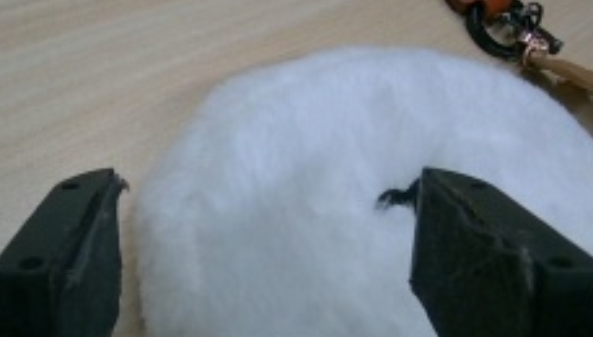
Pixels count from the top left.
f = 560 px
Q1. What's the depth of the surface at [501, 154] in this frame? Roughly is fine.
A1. Close to 0.17 m.

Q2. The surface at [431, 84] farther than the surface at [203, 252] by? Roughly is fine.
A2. The surface at [431, 84] is farther by 0.04 m.

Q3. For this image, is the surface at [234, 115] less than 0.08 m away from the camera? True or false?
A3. false

